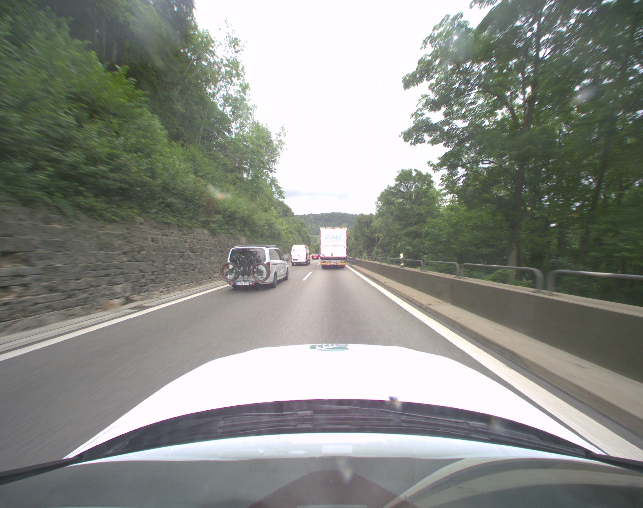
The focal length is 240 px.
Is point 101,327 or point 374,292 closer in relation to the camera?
point 101,327

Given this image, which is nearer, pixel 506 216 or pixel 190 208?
pixel 190 208

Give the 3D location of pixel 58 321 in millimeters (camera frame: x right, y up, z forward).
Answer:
(-5872, -1486, 5287)

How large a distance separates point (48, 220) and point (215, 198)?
961 centimetres

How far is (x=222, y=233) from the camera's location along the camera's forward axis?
1528 centimetres

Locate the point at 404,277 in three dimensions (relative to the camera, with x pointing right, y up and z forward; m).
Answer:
(3.42, -1.08, 10.46)

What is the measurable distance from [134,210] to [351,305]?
26.9 ft

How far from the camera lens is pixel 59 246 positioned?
5.77 meters

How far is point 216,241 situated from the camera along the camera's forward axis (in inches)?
559

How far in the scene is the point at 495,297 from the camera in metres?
4.72

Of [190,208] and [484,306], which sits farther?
[190,208]

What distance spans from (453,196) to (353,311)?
1141 centimetres

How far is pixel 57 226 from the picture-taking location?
5839 mm

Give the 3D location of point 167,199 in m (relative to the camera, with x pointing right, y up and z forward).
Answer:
(-6.70, 2.23, 10.17)

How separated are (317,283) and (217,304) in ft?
16.4

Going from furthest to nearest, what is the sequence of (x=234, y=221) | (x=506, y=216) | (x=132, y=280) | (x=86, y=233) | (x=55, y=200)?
(x=234, y=221) > (x=506, y=216) > (x=132, y=280) > (x=86, y=233) > (x=55, y=200)

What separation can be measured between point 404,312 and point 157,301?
7.64 m

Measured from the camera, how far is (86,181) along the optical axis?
21.7ft

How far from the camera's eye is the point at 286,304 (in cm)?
711

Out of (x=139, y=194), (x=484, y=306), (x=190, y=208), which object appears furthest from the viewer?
(x=190, y=208)

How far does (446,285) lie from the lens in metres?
6.72

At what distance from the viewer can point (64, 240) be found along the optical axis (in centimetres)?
592

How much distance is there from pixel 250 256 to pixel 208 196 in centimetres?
755
